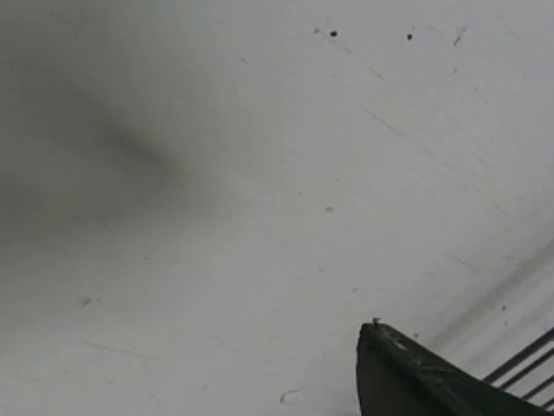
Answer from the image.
How far does point (344, 9) lie from the point of view of this shot?
(A) 164 mm (B) 114 mm
A
How far is point (39, 406) from me, looking through this camera?
(A) 142 mm (B) 218 mm
B
Compute the norm of the vector from point (91, 304) to point (344, 9).
(A) 207 mm (B) 101 mm
B
Let me know whether point (100, 195) is farther from the camera than 380 mm.
(A) No (B) Yes
A
Need depth of point (91, 304) from the camera.
(A) 120 mm (B) 194 mm
B
distance camera point (235, 402)
(A) 490 mm (B) 270 mm
B
point (516, 137) vs point (22, 255), which is further away
(A) point (516, 137) (B) point (22, 255)
A
